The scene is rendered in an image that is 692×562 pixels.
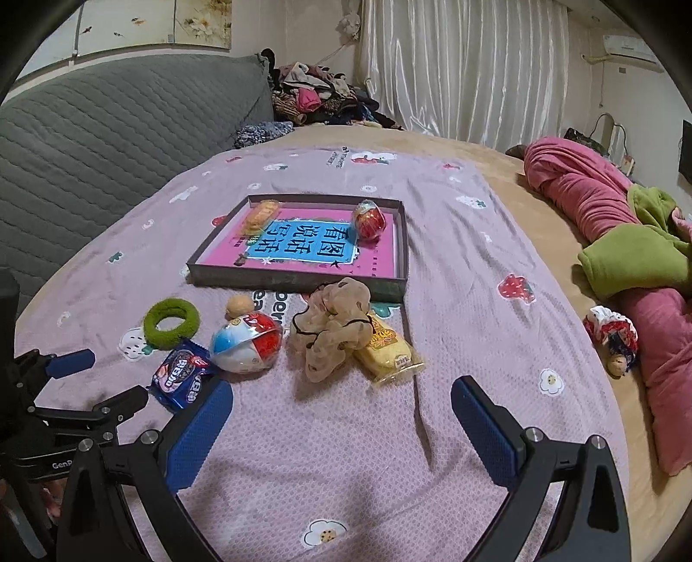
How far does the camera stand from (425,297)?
0.312 meters

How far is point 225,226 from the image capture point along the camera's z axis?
0.418 m

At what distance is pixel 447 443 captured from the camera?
7.04 inches

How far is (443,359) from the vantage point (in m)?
0.245

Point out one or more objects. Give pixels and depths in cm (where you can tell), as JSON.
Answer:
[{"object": "scrunchie", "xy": [333, 329], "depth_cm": 19.3}, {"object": "small doll", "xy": [612, 335]}, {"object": "yellow snack pack", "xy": [389, 350], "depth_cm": 22.6}]

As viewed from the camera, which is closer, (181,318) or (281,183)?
(181,318)

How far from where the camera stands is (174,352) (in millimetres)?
230

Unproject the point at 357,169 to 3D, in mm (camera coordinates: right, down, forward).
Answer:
(37, -354, 643)

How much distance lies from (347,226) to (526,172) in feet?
2.529

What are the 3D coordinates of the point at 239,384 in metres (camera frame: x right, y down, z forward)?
(-0.097, 0.076, 0.224)

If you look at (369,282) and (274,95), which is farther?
(274,95)

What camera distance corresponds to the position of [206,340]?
0.266 meters

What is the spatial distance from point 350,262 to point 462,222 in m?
0.251

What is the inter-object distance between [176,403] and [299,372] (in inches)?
4.75

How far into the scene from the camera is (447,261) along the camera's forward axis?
368 millimetres

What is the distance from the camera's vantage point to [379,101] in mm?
1899

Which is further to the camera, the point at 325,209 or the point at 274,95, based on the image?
the point at 274,95

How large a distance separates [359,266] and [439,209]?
25.4 centimetres
